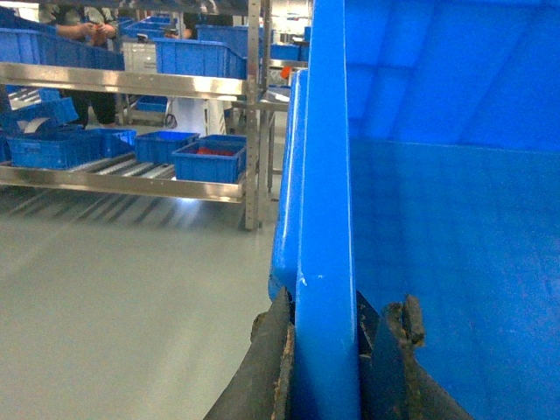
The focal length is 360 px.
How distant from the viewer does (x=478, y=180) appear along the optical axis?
30.7 centimetres

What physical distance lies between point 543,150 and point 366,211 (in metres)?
0.180

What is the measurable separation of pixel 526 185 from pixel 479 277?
107 mm

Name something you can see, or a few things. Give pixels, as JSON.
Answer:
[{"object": "shelf", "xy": [130, 171]}]

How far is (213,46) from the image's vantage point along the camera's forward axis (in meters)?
1.603

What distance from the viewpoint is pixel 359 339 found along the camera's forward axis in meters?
0.084

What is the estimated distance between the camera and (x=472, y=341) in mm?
238

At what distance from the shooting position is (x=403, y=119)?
30.3cm

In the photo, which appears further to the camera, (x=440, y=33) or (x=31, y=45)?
(x=31, y=45)

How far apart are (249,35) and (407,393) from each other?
1866mm

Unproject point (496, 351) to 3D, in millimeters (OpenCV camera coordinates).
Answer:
(137, 89, 235)

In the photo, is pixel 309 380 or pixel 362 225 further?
pixel 362 225

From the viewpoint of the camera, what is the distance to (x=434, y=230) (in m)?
0.280

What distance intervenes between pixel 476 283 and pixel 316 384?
0.229 m

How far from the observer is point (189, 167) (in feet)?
6.272

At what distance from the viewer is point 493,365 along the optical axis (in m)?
0.230

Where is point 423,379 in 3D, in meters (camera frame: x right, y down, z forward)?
(0.025, 0.030, 0.066)

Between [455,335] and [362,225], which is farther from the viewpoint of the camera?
[362,225]
